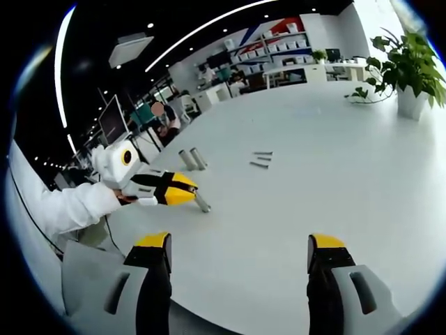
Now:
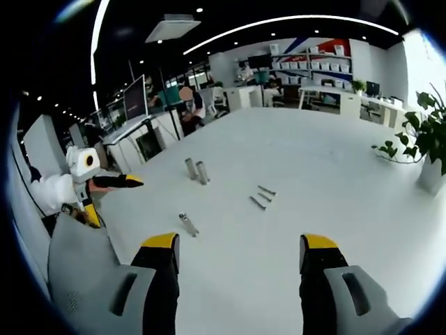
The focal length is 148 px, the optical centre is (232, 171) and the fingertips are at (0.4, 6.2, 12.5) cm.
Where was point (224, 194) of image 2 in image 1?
[225, 168]
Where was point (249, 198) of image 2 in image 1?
[249, 163]
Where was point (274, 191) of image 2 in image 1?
[270, 151]
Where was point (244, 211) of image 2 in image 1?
[249, 175]
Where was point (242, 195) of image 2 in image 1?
[242, 164]
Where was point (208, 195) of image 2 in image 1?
[210, 175]
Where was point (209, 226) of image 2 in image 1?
[220, 197]
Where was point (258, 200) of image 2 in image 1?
[258, 162]
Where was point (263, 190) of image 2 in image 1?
[259, 154]
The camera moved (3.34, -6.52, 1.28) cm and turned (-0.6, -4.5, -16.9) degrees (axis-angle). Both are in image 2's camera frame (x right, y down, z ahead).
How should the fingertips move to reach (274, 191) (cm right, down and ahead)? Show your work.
Match in image 1: (270, 151)
Lens distortion: small
With the camera's turn undone = (270, 151) rotated by (0.6, 4.5, 16.9) degrees = (287, 163)
Shift in y = 163 − 191 = -28 px
Pixels from centre = 163 − 171 = -8 px
Depth = (focal length × move down − pixels from centre × move ahead) / shift = (148 × (-6.52) − (-8) × 1.28) / (-28) = (-964.96 − (-10.24)) / (-28) = -954.72 / (-28) = 34.1 cm
Right of the camera ≈ 10.0 cm
Down from the camera ≈ 4.9 cm
Offset = (right, down, depth) − fingertips = (10.0, 4.9, 34.1) − (0.4, 6.2, 12.5) = (9.6, -1.3, 21.6) cm
If I closed now, would that point be between the fingertips? no
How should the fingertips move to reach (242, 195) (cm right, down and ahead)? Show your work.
Match in image 1: (242, 164)
Lens distortion: small
With the camera's turn undone = (242, 164) rotated by (0.6, 4.5, 16.9) degrees = (255, 167)
Shift in y = 167 − 195 = -28 px
Pixels from centre = 167 − 171 = -4 px
Depth = (focal length × move down − pixels from centre × move ahead) / shift = (148 × (-6.52) − (-4) × 1.28) / (-28) = (-964.96 − (-5.12)) / (-28) = -959.84 / (-28) = 34.3 cm
Right of the camera ≈ 2.5 cm
Down from the camera ≈ 5.8 cm
Offset = (right, down, depth) − fingertips = (2.5, 5.8, 34.3) − (0.4, 6.2, 12.5) = (2.1, -0.4, 21.8) cm
If I closed now, would that point be between the fingertips? no
